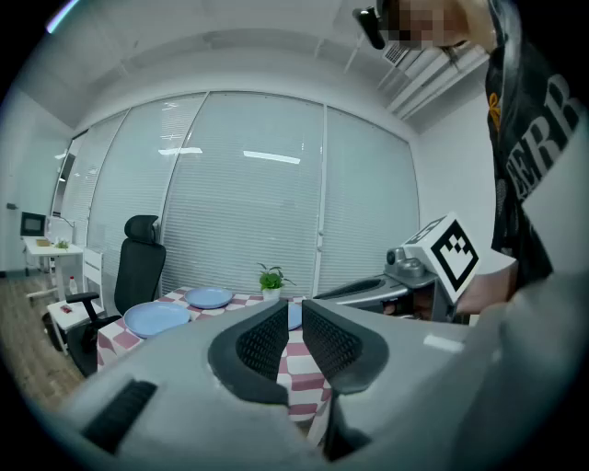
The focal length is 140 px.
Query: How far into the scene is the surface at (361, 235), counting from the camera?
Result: approx. 1002 mm
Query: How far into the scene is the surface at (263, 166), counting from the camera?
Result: approx. 906 mm
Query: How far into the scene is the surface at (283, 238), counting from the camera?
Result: approx. 904 mm
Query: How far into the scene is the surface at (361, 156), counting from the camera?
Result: approx. 1063 mm
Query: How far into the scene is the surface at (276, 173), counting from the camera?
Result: approx. 920 mm
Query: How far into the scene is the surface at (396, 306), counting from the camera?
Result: approx. 111 mm
